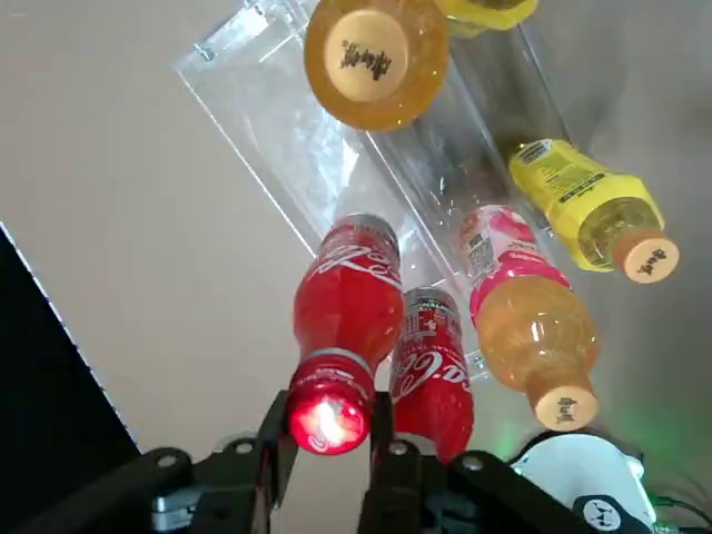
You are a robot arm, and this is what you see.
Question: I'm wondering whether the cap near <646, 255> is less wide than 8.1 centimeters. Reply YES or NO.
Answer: YES

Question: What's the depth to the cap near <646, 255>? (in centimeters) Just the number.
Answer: 24

